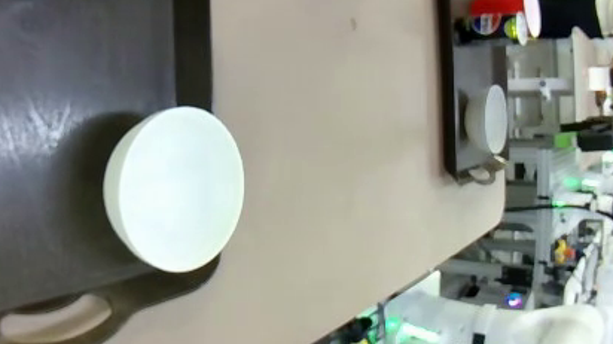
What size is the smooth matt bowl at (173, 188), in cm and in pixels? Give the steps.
Real size ≈ 10.9 cm
Opposite edges: (174, 109), (174, 271)
Size in the image = 271 - 109 = 162 px
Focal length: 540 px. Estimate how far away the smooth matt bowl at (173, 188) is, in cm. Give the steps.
Depth = focal length · real size / size in the image = 540 · 10.9 / 162 = 36.3 cm
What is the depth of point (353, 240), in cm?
63.3
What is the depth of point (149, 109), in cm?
40.0
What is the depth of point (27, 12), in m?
0.317
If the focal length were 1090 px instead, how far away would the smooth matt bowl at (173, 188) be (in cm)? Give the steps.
Depth = focal length · real size / size in the image = 1090 · 10.9 / 162 = 73.3 cm
